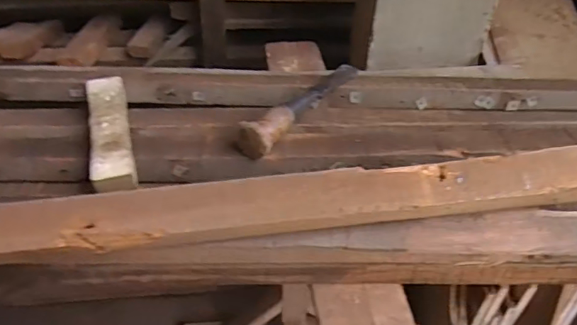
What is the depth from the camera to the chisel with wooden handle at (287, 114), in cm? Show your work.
Edge pixels: (236, 142), (357, 74)
Actual size across the view ≈ 19.4 cm
Apparent size = sqrt((357 - 236)^2 + (142 - 74)^2) = 139 px
Focal length ≈ 510 px
Distance from the camera = focal length * actual size / apparent size = 510 * 19.4 / 139 = 71.2 cm
